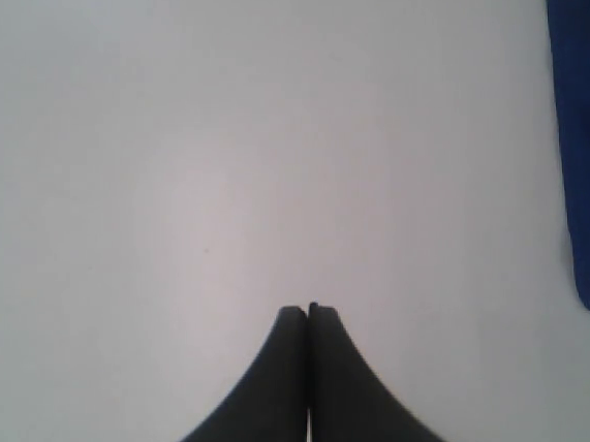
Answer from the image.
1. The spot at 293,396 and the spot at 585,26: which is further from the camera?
The spot at 585,26.
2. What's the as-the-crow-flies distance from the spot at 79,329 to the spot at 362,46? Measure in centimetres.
Around 26 cm.
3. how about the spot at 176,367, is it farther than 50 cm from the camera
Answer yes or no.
No.
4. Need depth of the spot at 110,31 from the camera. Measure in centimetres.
Around 35 cm.
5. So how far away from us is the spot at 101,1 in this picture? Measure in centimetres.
Around 35 cm.
